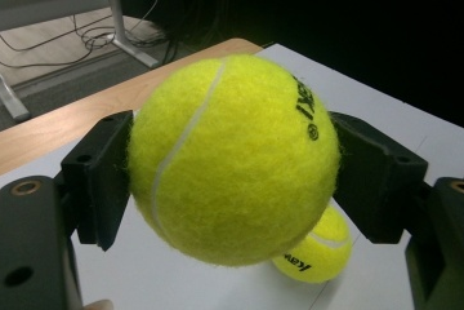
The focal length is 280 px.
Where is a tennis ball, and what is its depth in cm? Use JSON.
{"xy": [313, 262], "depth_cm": 20.2}
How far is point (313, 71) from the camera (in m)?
0.49
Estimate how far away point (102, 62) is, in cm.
177.2
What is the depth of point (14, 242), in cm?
5.6
